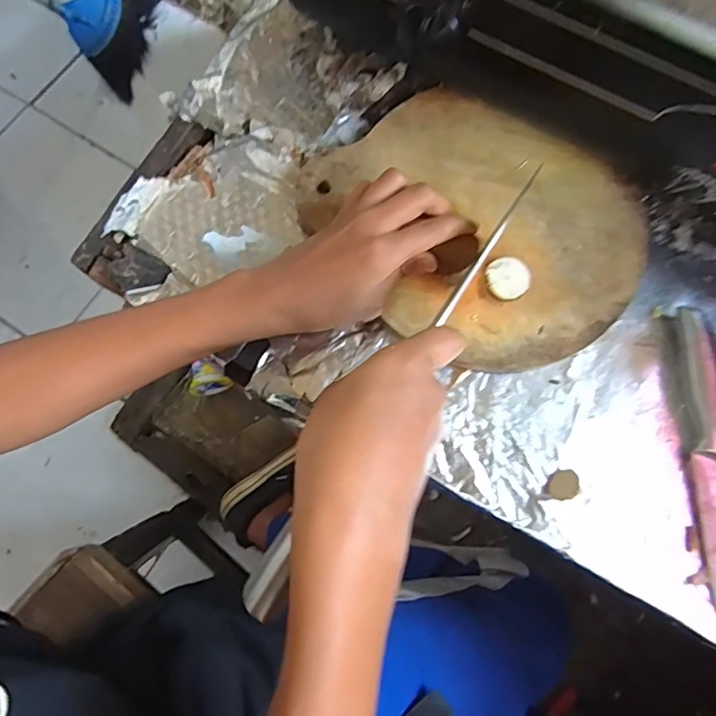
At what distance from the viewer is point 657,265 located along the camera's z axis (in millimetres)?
418

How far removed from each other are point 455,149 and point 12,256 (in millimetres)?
970

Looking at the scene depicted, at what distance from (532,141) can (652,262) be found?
0.453 feet

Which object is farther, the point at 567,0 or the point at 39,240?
the point at 39,240

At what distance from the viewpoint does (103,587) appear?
19.28 inches

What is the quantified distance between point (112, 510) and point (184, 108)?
2.414ft

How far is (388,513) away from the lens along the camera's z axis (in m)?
0.234

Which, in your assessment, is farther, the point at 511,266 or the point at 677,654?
the point at 677,654

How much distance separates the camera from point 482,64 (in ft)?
1.257

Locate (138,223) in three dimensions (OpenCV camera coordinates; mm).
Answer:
(-175, -107, 411)

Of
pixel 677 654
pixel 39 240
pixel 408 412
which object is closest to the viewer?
pixel 408 412

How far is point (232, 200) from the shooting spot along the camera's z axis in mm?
414

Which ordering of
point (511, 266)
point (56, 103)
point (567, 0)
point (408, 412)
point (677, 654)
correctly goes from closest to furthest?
point (408, 412) < point (567, 0) < point (511, 266) < point (677, 654) < point (56, 103)

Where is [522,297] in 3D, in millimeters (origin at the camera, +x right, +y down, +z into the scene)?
(124, -46, 390)

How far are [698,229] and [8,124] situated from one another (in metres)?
1.302

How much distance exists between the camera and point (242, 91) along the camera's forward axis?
17.03 inches

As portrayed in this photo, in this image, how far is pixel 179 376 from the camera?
0.933 m

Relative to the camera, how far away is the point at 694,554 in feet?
1.198

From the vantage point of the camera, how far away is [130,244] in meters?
0.404

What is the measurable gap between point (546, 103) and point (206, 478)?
773 millimetres

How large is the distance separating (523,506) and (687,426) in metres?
0.138

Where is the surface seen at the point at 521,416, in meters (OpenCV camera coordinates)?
(0.122, 0.043, 0.386)

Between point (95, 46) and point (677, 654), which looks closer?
point (677, 654)
